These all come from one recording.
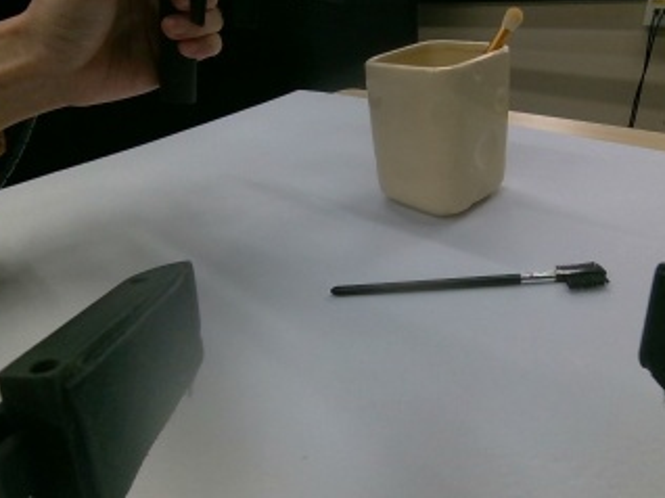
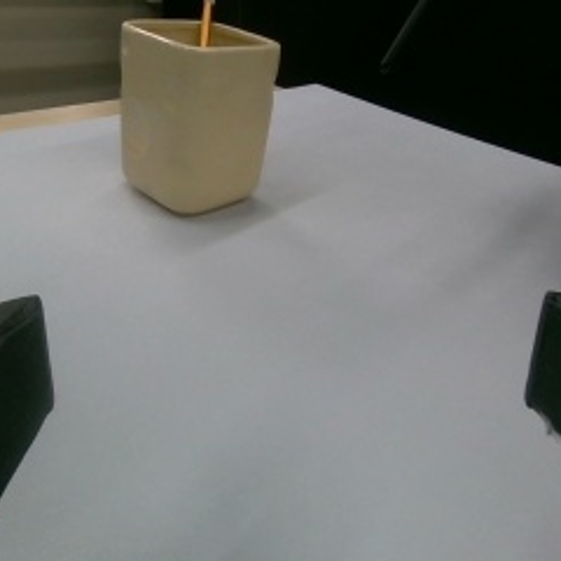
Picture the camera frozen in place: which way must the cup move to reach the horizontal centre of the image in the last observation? Right
